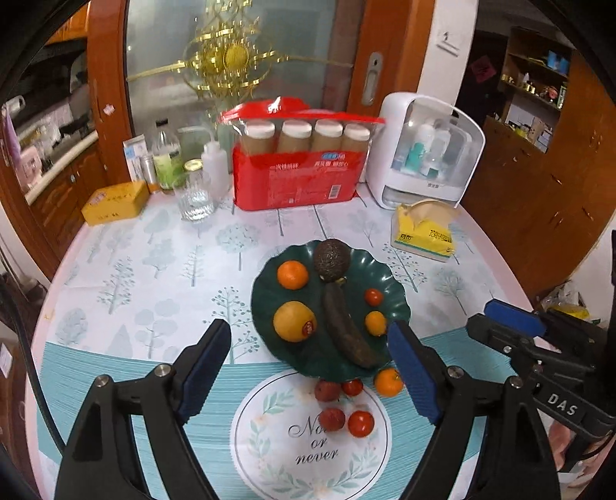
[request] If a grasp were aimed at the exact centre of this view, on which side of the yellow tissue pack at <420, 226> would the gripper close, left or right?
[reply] left
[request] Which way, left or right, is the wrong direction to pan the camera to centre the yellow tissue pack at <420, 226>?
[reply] left
